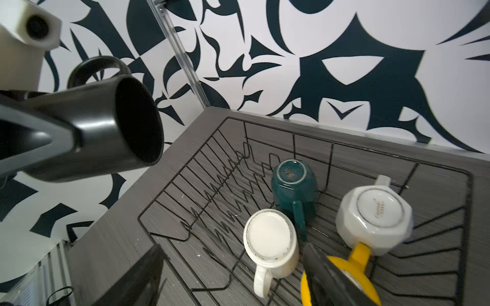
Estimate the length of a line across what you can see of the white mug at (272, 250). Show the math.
Real size ≈ 7.3 cm
Edges: (249, 256), (298, 245)
Size in pixels = sqrt((298 - 249)^2 + (256 - 245)^2) = 50 px
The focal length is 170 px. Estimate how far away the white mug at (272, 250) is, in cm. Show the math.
Distance = focal length * real size / size in pixels = 170 * 7.3 / 50 = 24.8 cm
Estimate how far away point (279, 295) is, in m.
0.301
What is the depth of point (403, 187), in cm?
27.8
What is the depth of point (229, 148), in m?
0.587
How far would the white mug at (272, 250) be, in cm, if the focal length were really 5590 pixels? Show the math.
Distance = focal length * real size / size in pixels = 5590 * 7.3 / 50 = 816.1 cm
